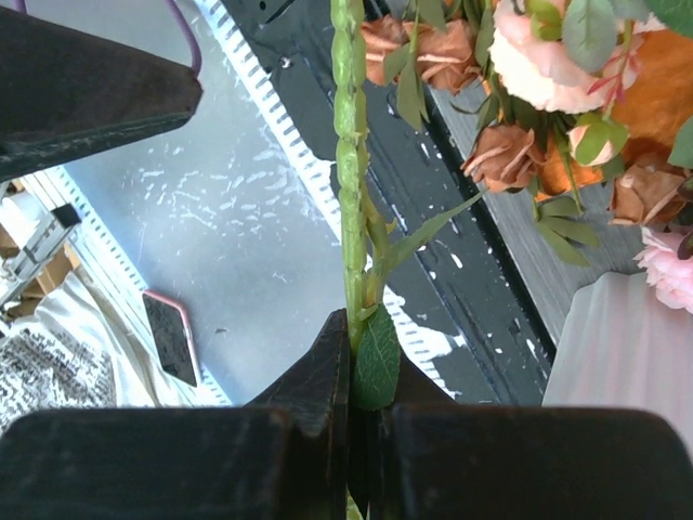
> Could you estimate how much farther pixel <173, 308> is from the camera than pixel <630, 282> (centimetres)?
Approximately 32.4 cm
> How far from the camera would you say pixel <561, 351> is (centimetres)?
Approximately 28.4 cm
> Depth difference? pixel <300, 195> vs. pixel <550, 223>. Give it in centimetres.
Approximately 11.0 cm
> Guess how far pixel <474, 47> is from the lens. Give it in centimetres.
Approximately 26.8 cm
